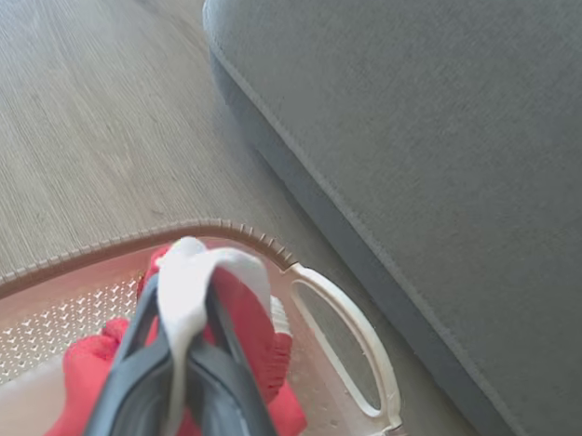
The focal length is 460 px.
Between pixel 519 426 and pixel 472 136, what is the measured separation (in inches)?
8.70

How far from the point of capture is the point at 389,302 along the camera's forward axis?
432 millimetres

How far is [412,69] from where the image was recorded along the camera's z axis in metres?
0.323

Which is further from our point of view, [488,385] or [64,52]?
[64,52]

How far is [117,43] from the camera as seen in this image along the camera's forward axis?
1.853 ft

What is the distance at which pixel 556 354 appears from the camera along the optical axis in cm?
32.6

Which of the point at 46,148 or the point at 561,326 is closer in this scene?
the point at 561,326

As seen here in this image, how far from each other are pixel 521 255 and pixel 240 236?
17.7cm

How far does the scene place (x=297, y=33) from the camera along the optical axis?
371 mm

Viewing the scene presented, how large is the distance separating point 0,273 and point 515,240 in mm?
406

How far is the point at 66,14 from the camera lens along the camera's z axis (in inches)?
21.91

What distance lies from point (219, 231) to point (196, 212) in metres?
0.184

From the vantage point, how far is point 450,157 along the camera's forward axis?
32.7 centimetres

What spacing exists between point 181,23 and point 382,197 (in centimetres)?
42.4

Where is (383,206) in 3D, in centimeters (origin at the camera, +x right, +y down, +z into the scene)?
(6.9, -0.8, 37.7)

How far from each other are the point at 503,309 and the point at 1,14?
2.052 feet

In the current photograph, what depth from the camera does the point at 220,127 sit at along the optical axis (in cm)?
55.6

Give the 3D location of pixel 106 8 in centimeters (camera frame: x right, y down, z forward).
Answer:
(-25.0, -28.8, 58.9)

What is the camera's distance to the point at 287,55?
0.387m

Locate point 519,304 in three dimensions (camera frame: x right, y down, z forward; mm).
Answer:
(147, 58, 331)

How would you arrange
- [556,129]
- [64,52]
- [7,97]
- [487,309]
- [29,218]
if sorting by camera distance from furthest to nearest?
1. [64,52]
2. [7,97]
3. [29,218]
4. [487,309]
5. [556,129]

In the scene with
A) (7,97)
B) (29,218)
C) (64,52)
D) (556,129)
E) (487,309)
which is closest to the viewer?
(556,129)

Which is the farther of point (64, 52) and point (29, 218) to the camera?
point (64, 52)
